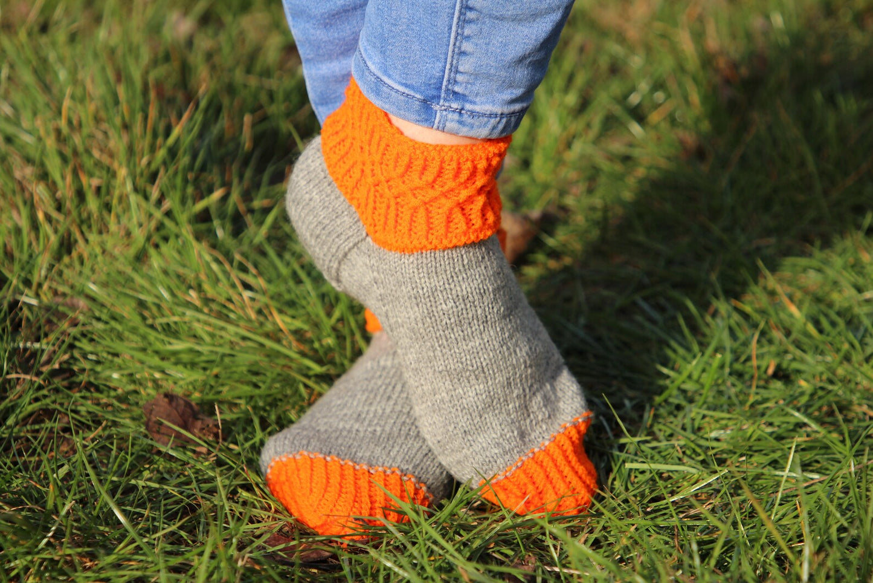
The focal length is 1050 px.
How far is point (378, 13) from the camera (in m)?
0.470
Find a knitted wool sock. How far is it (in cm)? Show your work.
Pixel: (449, 305)
Edge pixels: (341, 109), (564, 511)
Apparent size = sqrt((564 - 341)**2 + (511 - 109)**2) = 460 px
True size ~ 23.5 cm
Depth = focal length * true size / apparent size = 1050 * 23.5 / 460 = 53.6 cm
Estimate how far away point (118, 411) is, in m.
0.595
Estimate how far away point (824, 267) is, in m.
0.709
